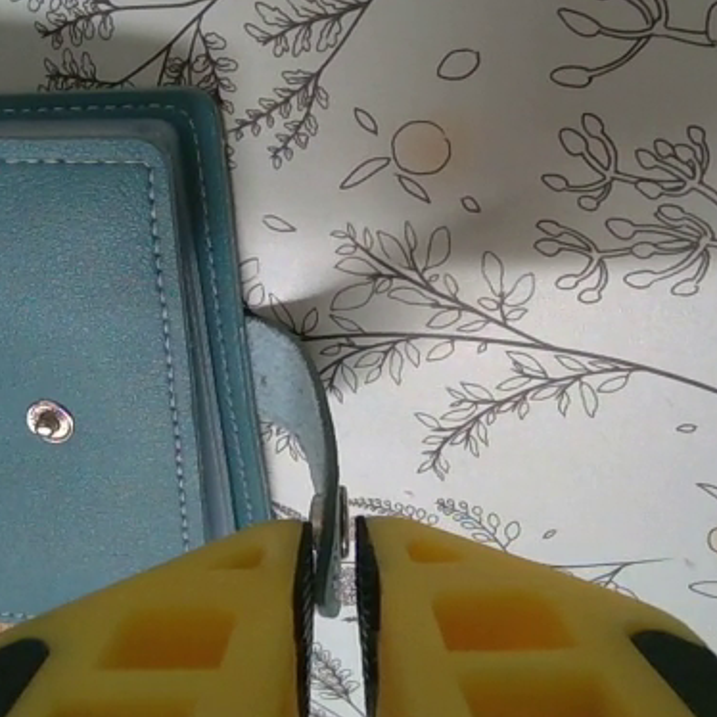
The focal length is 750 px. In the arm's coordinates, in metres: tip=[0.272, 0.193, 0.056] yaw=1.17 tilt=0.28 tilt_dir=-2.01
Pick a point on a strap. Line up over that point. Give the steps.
Strap: pixel (292, 401)
Going straight down, the gripper lands at: (402, 362)
Gap right in the picture ≈ -0.020 m
Gap up in the picture ≈ -0.011 m
Picture right, in the arm's axes = (cos(yaw), sin(yaw)) = (cos(1.17), sin(1.17)) = (0.390, 0.921)
Picture up, in the arm's axes = (-sin(yaw), cos(yaw)) = (-0.921, 0.390)
Move = gap right * picture right + gap up * picture up = -0.020 * (0.390, 0.921) + (-0.011) * (-0.921, 0.390) = (0.002, -0.023) m
Target = tip + move = (0.272, 0.193) + (0.002, -0.023) = (0.274, 0.170) m
Distance to move = sqrt(0.002^2 + (-0.023)^2) = 0.023 m
Lined up before moving (within 0.02 m)? 0.023 >= 0.02, so no
